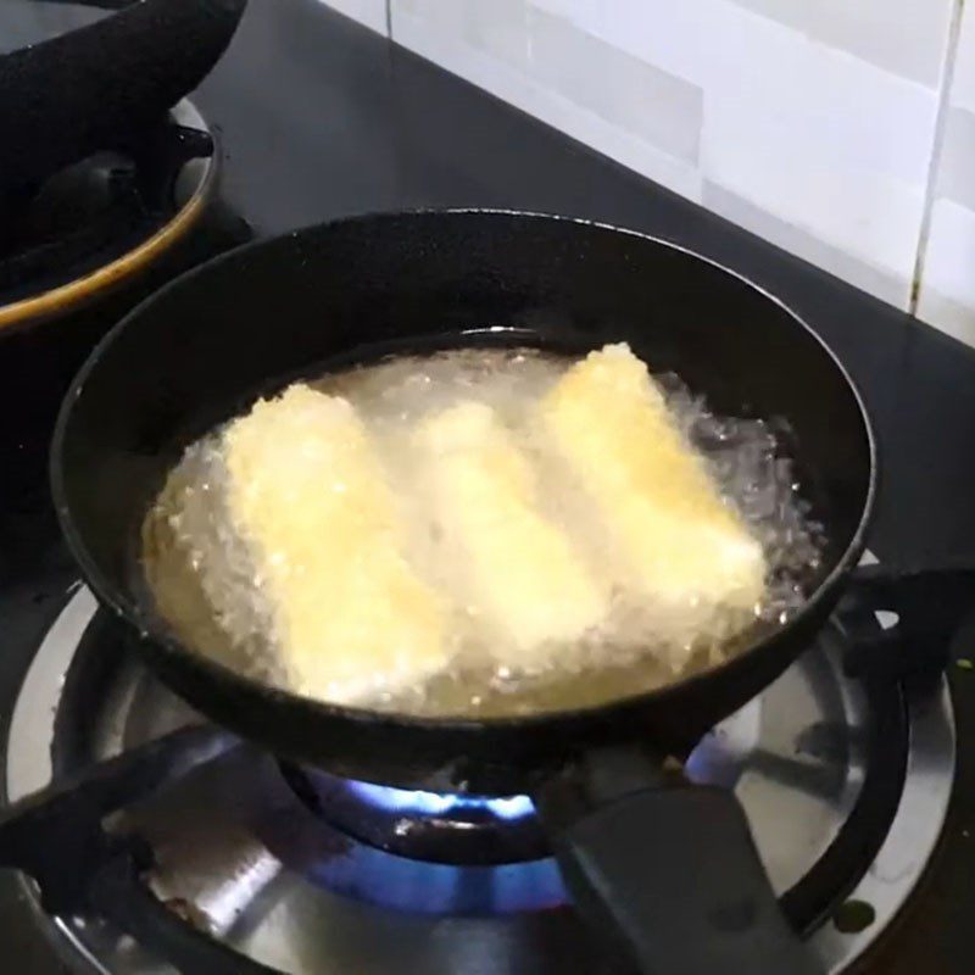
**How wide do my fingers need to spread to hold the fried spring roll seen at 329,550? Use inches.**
I'd put it at 1.6 inches.

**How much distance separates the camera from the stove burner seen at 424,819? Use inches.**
Maybe 21.8 inches.

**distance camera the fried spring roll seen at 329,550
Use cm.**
Depth: 57.1 centimeters.

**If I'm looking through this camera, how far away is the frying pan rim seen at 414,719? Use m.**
It's 0.464 meters away.

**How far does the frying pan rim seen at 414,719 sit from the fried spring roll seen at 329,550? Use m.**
About 0.116 meters, straight-line.

